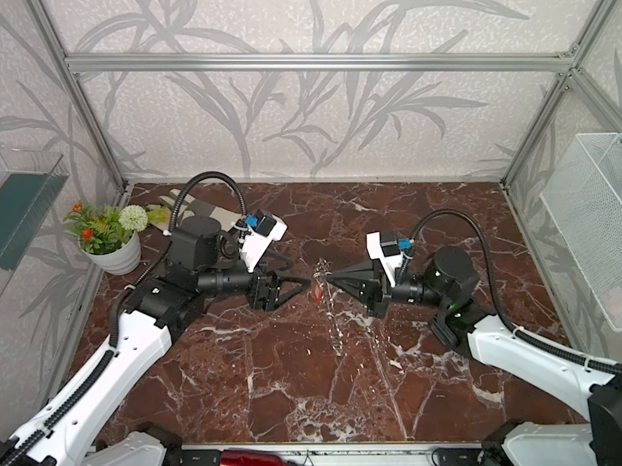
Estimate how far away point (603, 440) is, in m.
0.44
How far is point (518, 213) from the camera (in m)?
1.23
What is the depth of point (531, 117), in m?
1.12
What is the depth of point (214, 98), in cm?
106.5
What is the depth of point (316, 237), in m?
1.11
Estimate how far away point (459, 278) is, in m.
0.59
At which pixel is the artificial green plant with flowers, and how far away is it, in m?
(103, 229), 0.884 m
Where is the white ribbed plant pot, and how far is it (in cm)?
(121, 261), 97.4 cm
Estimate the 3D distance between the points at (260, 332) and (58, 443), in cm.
55.5
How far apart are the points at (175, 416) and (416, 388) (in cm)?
49.7
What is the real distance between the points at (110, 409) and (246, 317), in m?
0.50
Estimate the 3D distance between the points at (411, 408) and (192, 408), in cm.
44.5
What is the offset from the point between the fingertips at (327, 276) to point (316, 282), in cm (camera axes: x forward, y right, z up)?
0.6, -1.9, -1.1
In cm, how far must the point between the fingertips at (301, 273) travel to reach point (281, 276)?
8.3
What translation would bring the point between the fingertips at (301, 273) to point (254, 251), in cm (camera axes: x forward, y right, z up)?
-7.2, -7.3, 4.3
